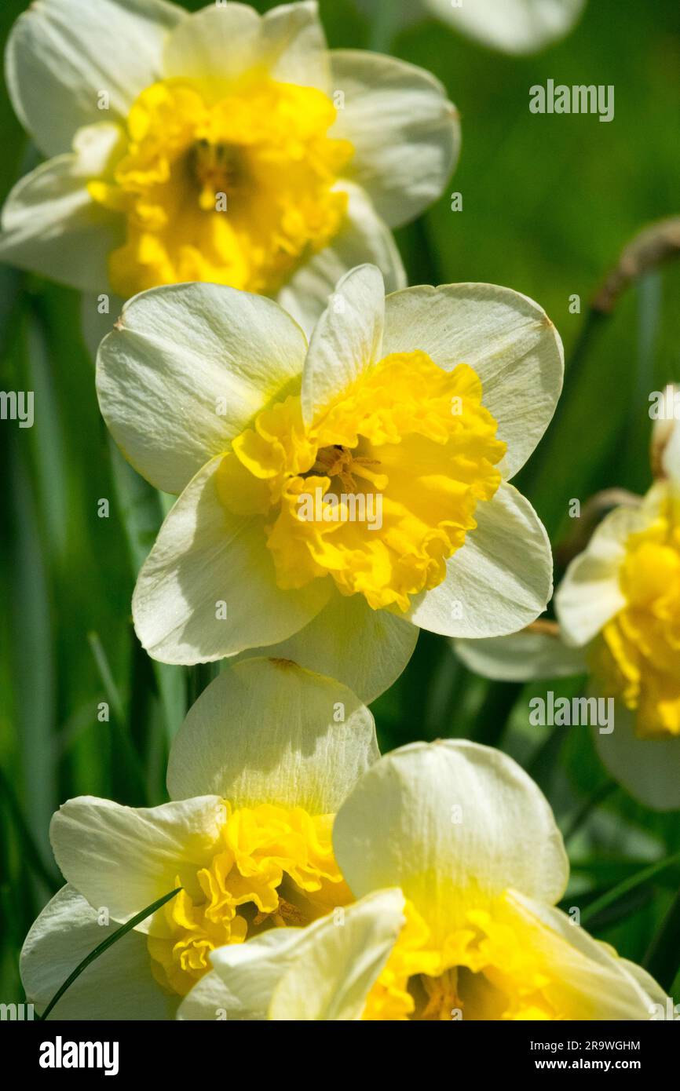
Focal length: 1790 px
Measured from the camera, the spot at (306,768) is 0.319 metres away.
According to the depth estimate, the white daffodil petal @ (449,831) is 0.296 metres from the camera.
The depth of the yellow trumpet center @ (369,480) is 0.336 metres.
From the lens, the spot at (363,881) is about 0.295 metres away.
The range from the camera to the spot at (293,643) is 0.332 metres.
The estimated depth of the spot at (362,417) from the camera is 0.320 metres.
